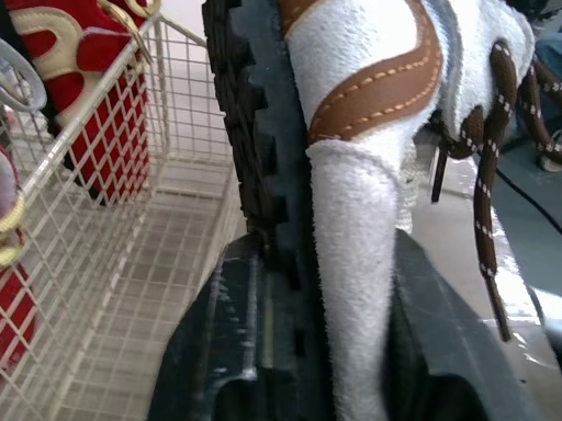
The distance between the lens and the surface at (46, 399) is 22.8 centimeters.
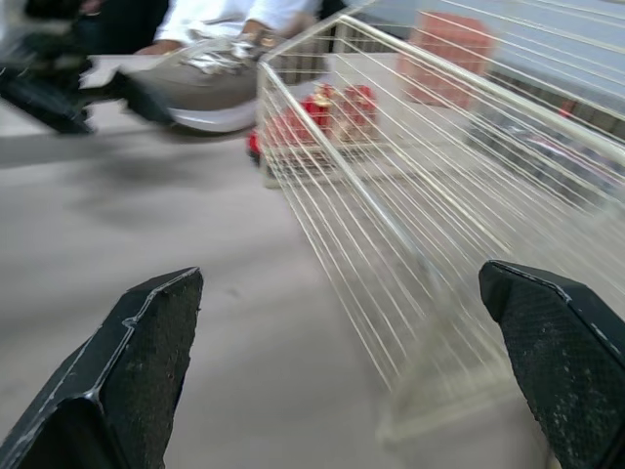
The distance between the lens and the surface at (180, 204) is 31.8 centimeters.
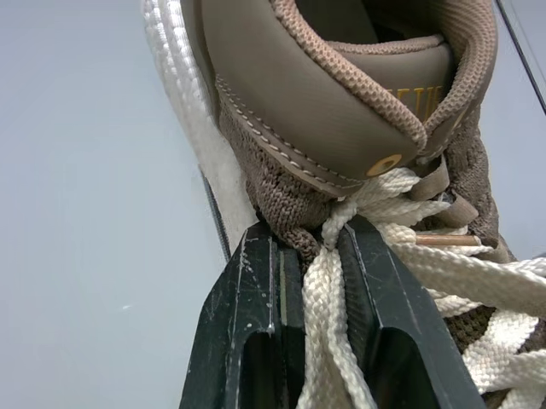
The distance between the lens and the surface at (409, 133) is 6.4 centimeters.
